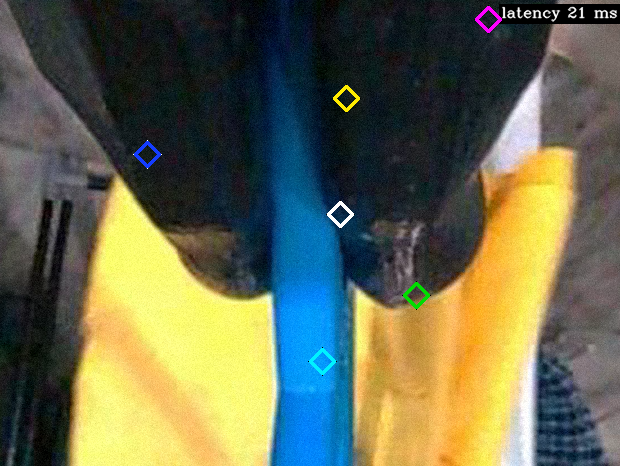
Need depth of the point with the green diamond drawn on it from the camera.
0.094 m
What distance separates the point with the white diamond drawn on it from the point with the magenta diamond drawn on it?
0.025 m
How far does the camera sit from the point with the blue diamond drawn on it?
0.073 m
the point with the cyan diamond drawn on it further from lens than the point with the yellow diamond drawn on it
Yes
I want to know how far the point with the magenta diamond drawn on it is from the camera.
0.061 m
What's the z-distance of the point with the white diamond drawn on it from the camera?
0.080 m
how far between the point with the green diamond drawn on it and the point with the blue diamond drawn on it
0.035 m
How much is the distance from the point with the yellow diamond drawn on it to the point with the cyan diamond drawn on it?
0.030 m
